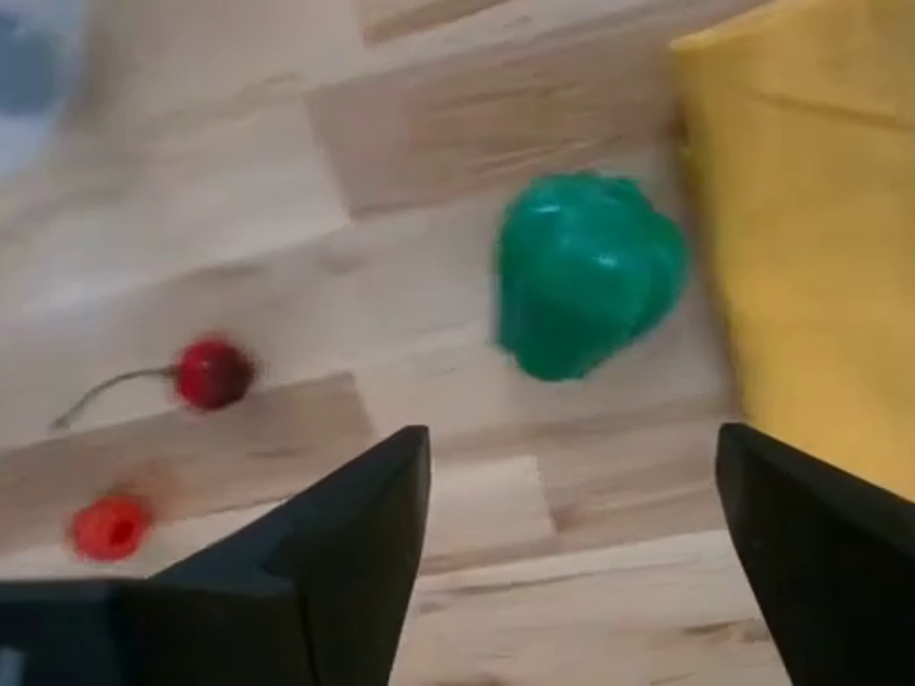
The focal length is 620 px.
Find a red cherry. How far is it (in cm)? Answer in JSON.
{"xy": [111, 524], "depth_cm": 22.0}
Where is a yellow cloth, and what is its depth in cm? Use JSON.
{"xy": [906, 121], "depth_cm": 14.8}
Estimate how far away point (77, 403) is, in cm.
21.9
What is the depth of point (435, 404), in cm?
20.4
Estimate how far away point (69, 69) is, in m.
0.17
